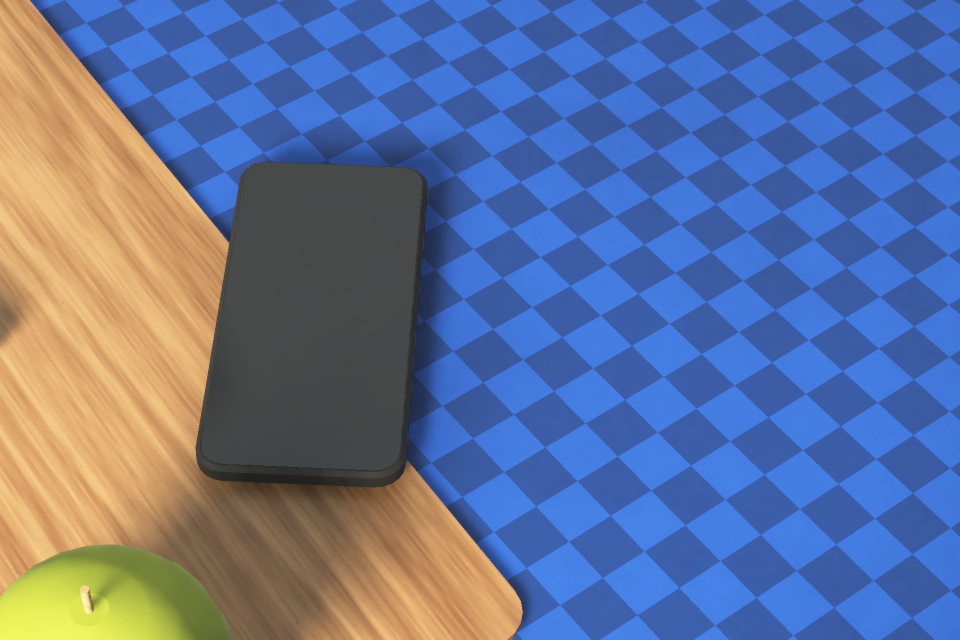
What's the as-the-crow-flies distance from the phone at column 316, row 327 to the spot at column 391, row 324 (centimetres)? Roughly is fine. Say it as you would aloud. three centimetres
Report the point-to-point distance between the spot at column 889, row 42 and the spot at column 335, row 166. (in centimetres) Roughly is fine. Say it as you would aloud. twenty-four centimetres
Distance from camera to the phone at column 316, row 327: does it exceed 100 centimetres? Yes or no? no
